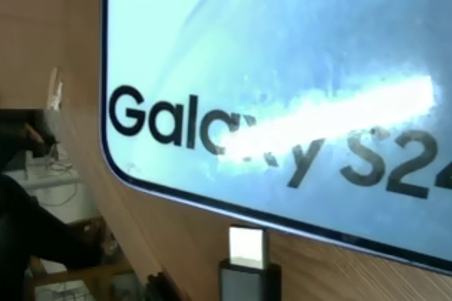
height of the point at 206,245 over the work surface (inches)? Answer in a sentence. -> Its height is 0.0 inches.
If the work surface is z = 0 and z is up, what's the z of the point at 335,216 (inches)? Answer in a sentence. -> Its height is 8.0 inches.
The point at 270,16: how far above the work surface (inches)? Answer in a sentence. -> It's 8.2 inches up.
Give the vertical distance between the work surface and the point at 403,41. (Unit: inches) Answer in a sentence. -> It's 7.9 inches up.
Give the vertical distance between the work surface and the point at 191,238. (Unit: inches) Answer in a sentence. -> Its height is 0.0 inches.
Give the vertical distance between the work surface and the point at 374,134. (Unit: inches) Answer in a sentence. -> It's 8.0 inches up.
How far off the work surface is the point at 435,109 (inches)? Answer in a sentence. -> It's 7.8 inches up.
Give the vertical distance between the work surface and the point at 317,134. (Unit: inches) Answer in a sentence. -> It's 8.1 inches up.
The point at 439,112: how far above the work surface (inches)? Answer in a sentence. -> Its height is 7.8 inches.
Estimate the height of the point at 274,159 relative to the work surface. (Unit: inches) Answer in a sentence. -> It's 8.2 inches up.
